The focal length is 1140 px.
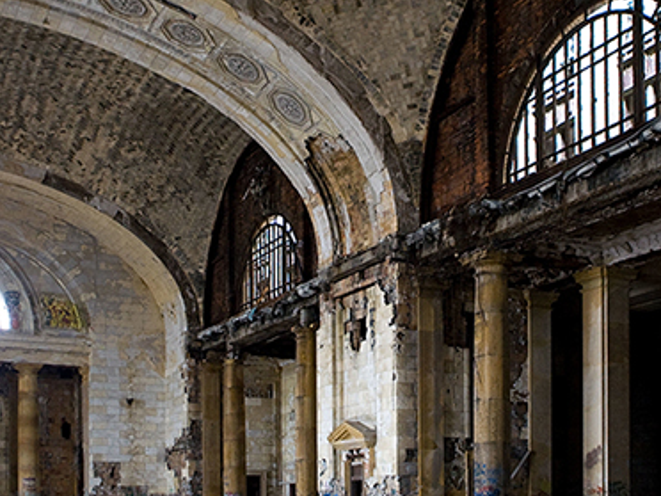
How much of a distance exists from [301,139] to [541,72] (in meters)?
5.72

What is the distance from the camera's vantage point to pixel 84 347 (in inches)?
1153

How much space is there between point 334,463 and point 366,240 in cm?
408

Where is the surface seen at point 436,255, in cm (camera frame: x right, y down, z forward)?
(169, 11, 1815)

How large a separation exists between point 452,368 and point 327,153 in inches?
176

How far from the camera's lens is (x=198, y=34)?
63.4 ft

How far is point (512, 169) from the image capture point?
665 inches

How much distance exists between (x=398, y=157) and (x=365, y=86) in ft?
4.33

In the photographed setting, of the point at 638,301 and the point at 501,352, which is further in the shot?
the point at 638,301

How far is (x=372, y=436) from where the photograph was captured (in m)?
19.2

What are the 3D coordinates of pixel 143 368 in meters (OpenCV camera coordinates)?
(-4.85, 3.13, 29.86)

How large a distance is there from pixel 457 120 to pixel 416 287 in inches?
112

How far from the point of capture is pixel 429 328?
62.1ft

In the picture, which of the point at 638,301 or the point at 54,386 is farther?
the point at 54,386

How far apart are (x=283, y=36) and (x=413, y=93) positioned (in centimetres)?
236

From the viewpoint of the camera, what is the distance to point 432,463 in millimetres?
18458

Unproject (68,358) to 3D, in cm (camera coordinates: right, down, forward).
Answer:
(-660, 278, 2912)

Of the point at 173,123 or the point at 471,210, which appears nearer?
the point at 471,210

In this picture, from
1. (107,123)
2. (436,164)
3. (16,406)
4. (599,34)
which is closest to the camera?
(599,34)

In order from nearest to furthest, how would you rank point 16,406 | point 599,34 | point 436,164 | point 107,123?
1. point 599,34
2. point 436,164
3. point 107,123
4. point 16,406

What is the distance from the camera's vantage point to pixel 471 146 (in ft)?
58.6

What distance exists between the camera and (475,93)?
17718 mm

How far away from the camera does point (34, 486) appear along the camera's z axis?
93.0ft
